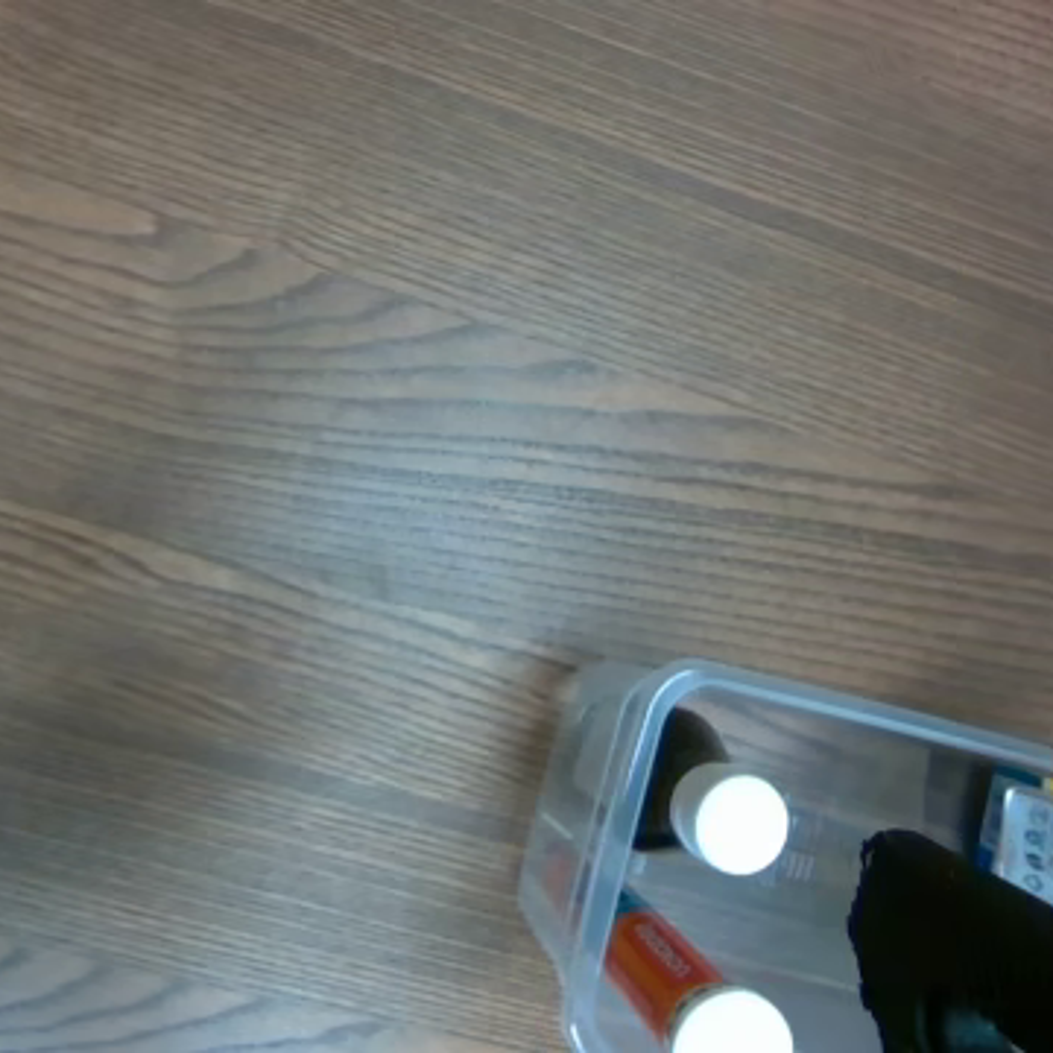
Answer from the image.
need width of the white cap at (729, 814)
=> 1.3 inches
depth from camera for the container
=> 16.4 inches
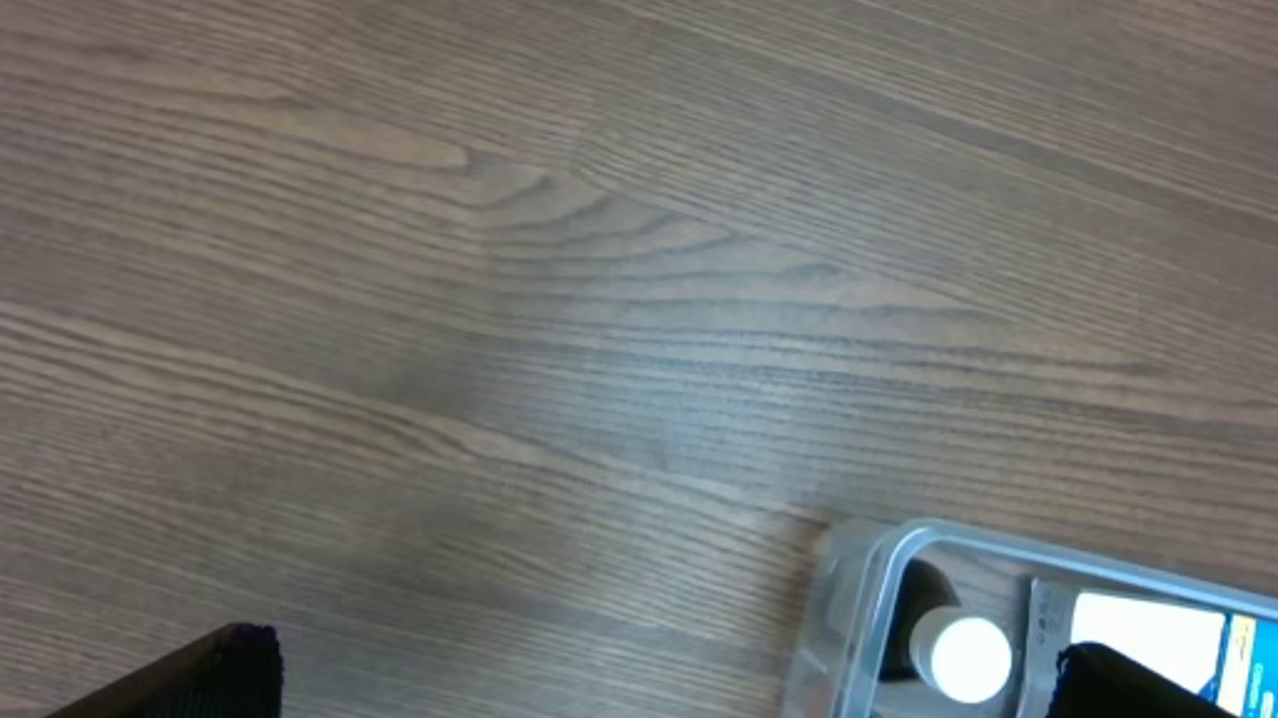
depth from camera for the white cap at (962, 654)
=> 11.0 inches
